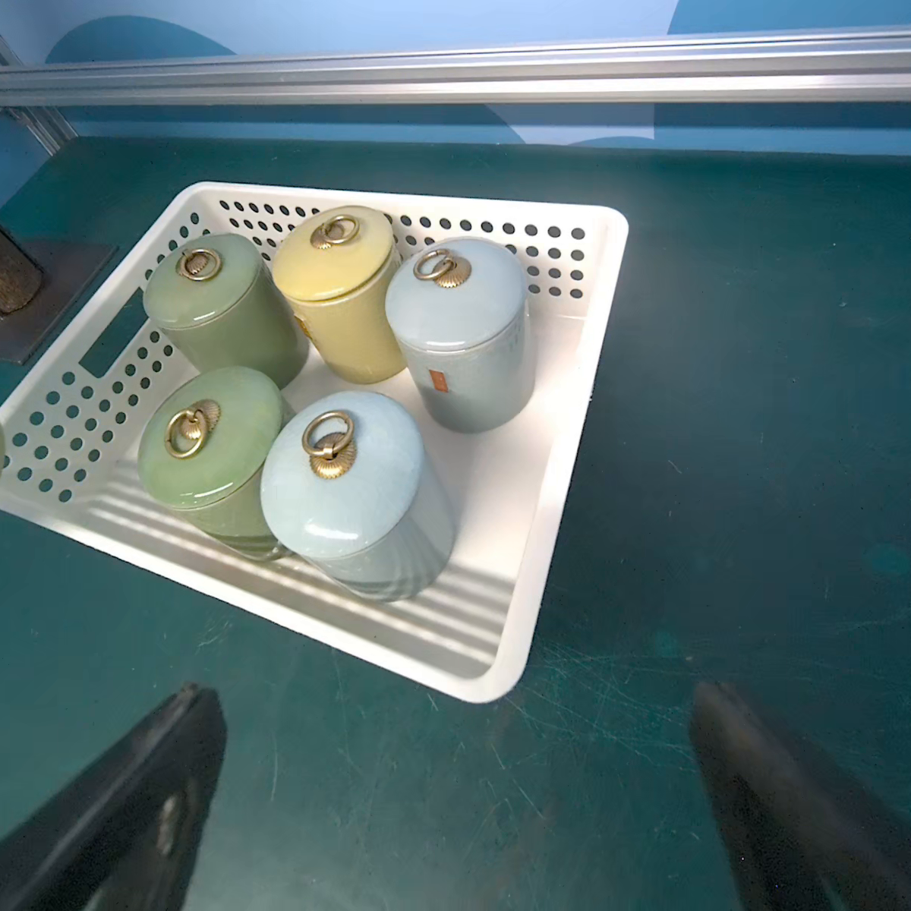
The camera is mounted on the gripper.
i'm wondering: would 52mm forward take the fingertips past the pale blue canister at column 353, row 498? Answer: No
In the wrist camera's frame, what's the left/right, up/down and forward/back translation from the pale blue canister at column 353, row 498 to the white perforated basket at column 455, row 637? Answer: Right 46mm; down 77mm; forward 53mm
